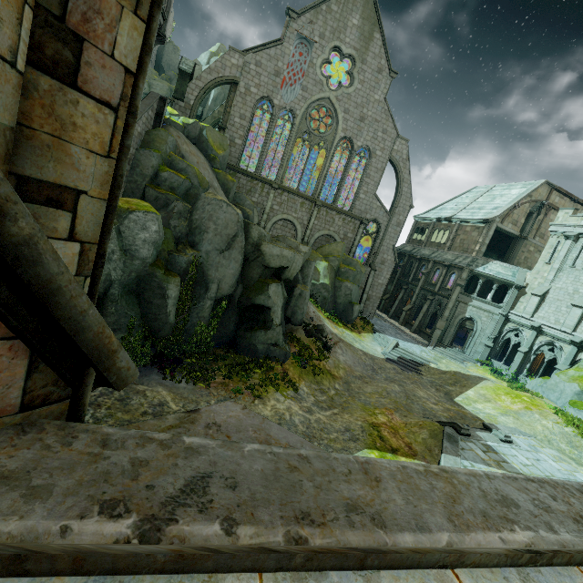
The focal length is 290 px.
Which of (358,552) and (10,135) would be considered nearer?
(358,552)

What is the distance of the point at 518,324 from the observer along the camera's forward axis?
28.0 metres

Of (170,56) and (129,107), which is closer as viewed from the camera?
(129,107)

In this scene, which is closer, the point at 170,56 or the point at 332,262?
the point at 332,262

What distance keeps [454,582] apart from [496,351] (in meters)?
34.5

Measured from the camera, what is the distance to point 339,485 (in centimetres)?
193

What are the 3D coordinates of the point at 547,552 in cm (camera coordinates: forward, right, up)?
(204, 180, -183)

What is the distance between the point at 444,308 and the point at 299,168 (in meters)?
40.1

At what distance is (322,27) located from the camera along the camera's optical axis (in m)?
27.0

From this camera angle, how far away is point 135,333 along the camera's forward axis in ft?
42.1

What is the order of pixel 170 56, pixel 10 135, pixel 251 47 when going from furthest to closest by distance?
pixel 170 56 > pixel 251 47 > pixel 10 135

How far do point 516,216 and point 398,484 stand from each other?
1534 inches

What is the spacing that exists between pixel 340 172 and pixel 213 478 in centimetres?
4515

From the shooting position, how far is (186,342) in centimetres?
1534

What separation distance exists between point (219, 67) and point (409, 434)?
3171cm

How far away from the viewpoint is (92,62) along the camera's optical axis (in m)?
2.73

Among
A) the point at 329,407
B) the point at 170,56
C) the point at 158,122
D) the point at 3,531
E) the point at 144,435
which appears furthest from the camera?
the point at 170,56

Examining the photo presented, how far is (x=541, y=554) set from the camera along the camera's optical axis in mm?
2025

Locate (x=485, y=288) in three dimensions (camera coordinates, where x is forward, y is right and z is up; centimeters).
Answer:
(4306, 2860, 47)

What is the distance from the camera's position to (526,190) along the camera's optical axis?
31.4 metres

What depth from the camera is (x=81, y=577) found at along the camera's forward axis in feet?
4.12

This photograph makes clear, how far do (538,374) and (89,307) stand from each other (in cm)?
3407

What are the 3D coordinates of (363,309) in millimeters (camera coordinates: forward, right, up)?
(34062, 8356, -2076)
